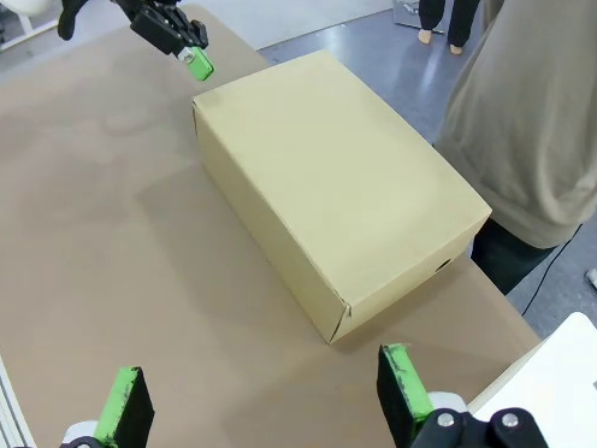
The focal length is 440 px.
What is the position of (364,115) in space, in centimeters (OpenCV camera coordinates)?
(7.6, -12.3, 48.6)

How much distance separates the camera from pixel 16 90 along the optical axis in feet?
2.60

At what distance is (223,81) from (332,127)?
32.0 centimetres

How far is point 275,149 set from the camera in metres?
0.47

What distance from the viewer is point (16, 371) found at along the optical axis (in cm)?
47.1

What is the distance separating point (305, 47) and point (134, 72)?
1.46 metres

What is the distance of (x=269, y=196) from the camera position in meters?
0.44

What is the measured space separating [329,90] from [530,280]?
1.07 metres

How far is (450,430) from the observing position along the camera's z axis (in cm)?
8.8

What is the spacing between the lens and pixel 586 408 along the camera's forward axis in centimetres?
34.1

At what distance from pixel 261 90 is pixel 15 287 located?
44.6cm

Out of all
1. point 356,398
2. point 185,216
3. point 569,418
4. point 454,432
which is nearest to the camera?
point 454,432

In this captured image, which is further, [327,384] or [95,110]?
[95,110]

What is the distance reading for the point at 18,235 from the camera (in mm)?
586

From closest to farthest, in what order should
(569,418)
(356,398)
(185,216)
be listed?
(569,418)
(356,398)
(185,216)

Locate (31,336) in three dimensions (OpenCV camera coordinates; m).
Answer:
(-0.353, 0.152, 0.498)

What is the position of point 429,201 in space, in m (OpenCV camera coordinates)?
(0.129, -0.022, 0.420)

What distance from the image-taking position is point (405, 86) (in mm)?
1927

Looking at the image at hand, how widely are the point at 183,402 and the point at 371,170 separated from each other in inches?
12.82

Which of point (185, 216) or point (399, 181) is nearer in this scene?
point (399, 181)

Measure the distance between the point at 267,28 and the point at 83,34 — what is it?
1054 mm

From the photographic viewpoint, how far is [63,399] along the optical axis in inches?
17.85

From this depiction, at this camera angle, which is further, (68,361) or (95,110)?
(95,110)
